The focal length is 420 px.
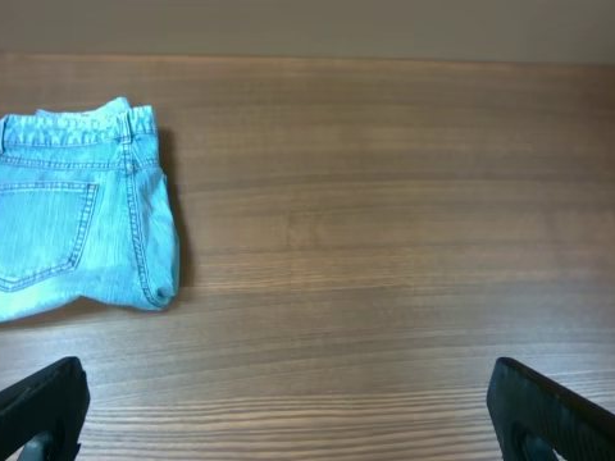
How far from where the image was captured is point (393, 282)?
1.728ft

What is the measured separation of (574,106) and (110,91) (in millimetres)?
732

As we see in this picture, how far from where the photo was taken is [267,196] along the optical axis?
21.75 inches

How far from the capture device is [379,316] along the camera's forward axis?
1.662 feet

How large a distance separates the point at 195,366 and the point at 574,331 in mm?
470

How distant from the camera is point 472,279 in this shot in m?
0.543

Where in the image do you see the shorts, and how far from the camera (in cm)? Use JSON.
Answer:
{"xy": [60, 219], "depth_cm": 45.2}

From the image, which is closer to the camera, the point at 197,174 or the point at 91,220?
the point at 91,220

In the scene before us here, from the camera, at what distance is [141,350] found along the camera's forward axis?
1.487ft

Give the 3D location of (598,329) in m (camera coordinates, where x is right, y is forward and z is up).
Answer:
(0.372, 0.540, -0.127)

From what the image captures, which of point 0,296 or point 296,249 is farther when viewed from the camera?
point 296,249

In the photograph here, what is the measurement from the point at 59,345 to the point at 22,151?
235 millimetres

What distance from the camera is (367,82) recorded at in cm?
65.7

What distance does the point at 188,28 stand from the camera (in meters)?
0.591

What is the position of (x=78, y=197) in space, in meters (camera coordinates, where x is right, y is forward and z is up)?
(-0.261, 0.463, 0.037)

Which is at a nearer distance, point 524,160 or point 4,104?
point 4,104

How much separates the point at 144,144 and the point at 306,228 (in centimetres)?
22.8

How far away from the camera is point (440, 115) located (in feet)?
2.131
